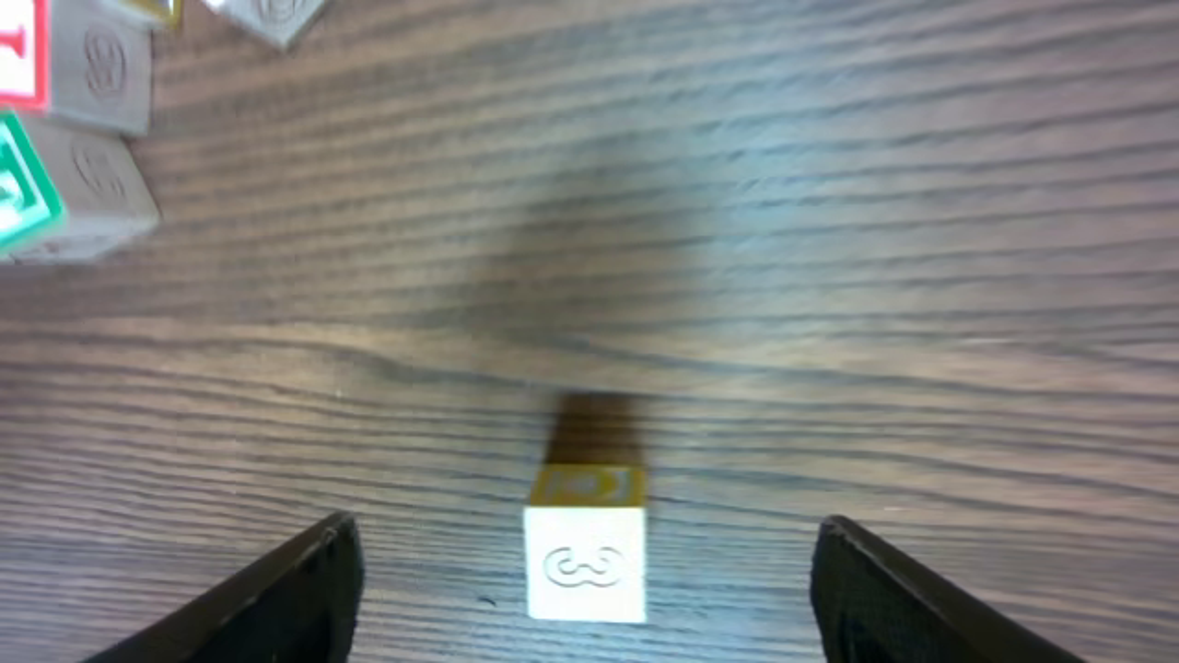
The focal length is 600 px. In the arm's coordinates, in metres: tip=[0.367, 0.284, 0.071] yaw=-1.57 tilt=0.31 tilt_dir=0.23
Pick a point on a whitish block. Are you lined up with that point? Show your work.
Whitish block: pixel (586, 503)
Where the gripper would land: (604, 417)
Gap right in the image ≈ -0.003 m
Gap up in the image ≈ -0.015 m
Image right, in the arm's axes = (cos(yaw), sin(yaw)) = (cos(-1.57), sin(-1.57)) = (0.001, -1.000)
Image up, in the arm's axes = (-sin(yaw), cos(yaw)) = (1.000, 0.001)
Move = gap right × image right + gap up × image up = -0.003 × (0.001, -1.000) + (-0.015) × (1.000, 0.001) = (-0.015, 0.003) m
Target = tip + move = (0.367, 0.284) + (-0.015, 0.003) = (0.352, 0.287) m
Distance to move = √((-0.015)² + 0.003²) = 0.015 m
Lined up (within 0.02 m)? 0.015 < 0.02, so yes
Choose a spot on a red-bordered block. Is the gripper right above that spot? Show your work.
Red-bordered block: pixel (30, 65)
Where the gripper would land: (604, 417)
Gap right in the image ≈ -0.138 m
Gap up in the image ≈ 0.090 m
Image right, in the arm's axes = (cos(yaw), sin(yaw)) = (cos(-1.57), sin(-1.57)) = (0.001, -1.000)
Image up, in the arm's axes = (-sin(yaw), cos(yaw)) = (1.000, 0.001)
Move = gap right × image right + gap up × image up = -0.138 × (0.001, -1.000) + 0.090 × (1.000, 0.001) = (0.090, 0.138) m
Target = tip + move = (0.367, 0.284) + (0.090, 0.138) = (0.457, 0.422) m
Distance to move = √(0.090² + 0.138²) = 0.165 m
Lined up (within 0.02 m)? 0.165 ≥ 0.02, so no
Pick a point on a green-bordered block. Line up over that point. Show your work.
Green-bordered block: pixel (80, 209)
Where the gripper would land: (604, 417)
Gap right in the image ≈ -0.134 m
Gap up in the image ≈ 0.057 m
Image right, in the arm's axes = (cos(yaw), sin(yaw)) = (cos(-1.57), sin(-1.57)) = (0.001, -1.000)
Image up, in the arm's axes = (-sin(yaw), cos(yaw)) = (1.000, 0.001)
Move = gap right × image right + gap up × image up = -0.134 × (0.001, -1.000) + 0.057 × (1.000, 0.001) = (0.057, 0.134) m
Target = tip + move = (0.367, 0.284) + (0.057, 0.134) = (0.424, 0.418) m
Distance to move = √(0.057² + 0.134²) = 0.146 m
Lined up before the move (within 0.02 m)? 0.146 ≥ 0.02, so no
